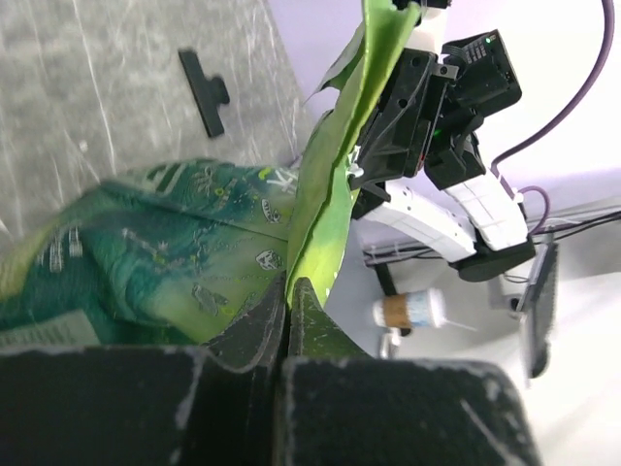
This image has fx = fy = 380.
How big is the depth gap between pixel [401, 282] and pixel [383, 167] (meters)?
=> It's 0.678 m farther away.
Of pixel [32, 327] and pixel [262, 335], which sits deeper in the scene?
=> Farther: pixel [32, 327]
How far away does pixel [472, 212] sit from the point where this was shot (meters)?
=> Roughly 0.511 m from the viewpoint.
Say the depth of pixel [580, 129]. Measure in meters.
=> It's 0.653 m away.
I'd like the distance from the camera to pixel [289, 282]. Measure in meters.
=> Roughly 0.130 m from the viewpoint.
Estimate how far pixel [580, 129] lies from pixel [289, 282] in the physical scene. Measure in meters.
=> They're about 0.737 m apart.
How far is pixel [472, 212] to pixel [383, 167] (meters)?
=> Roughly 0.244 m.
